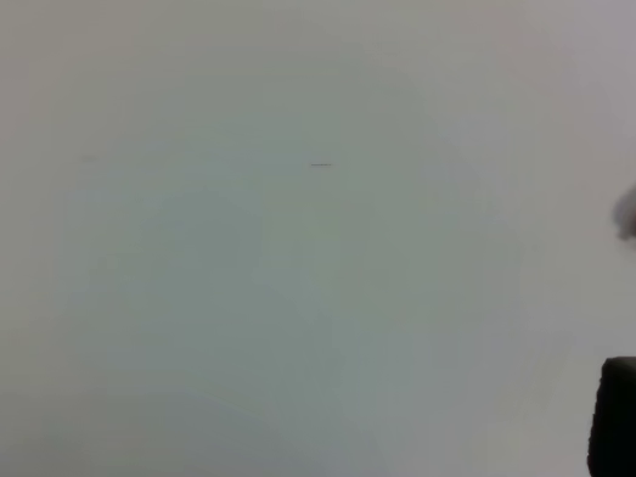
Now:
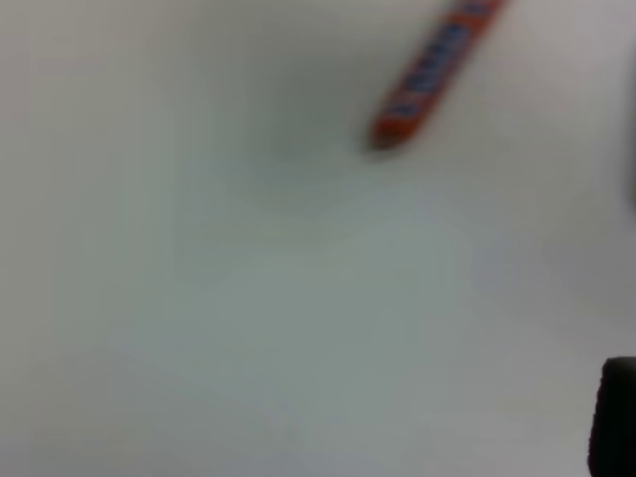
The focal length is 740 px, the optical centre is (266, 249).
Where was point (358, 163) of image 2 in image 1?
[617, 243]
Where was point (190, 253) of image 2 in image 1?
[421, 286]
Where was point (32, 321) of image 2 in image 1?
[260, 307]
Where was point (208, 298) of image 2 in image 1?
[431, 333]
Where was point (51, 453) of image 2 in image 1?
[250, 433]
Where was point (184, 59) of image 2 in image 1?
[455, 104]
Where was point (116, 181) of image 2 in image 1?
[365, 201]
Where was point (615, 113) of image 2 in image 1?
out of view
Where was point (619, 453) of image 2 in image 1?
on the gripper
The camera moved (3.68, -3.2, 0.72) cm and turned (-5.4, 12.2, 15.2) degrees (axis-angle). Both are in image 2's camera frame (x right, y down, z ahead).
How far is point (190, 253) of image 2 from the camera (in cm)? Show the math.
In image 1: (421, 286)
Lens distortion: small
Without the rotation = (421, 286) rotated by (5.4, -12.2, -15.2) degrees = (258, 196)
Parallax in x = 258 - 190 = 68 px
Pixels from centre = 258 - 266 = -8 px
Depth = (focal length * move right - pixels from centre * move ahead) / parallax = (740 * 3.68 - (-8) * 0.72) / 68 = (2723.2 - (-5.76)) / 68 = 2728.96 / 68 = 40.1 cm
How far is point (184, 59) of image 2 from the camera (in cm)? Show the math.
In image 1: (455, 104)
Lens distortion: small
Without the rotation = (455, 104) rotated by (5.4, -12.2, -15.2) degrees = (244, 11)
Parallax in x = 244 - 184 = 60 px
Pixels from centre = 244 - 266 = -22 px
Depth = (focal length * move right - pixels from centre * move ahead) / parallax = (740 * 3.68 - (-22) * 0.72) / 60 = (2723.2 - (-15.84)) / 60 = 2739.04 / 60 = 45.7 cm
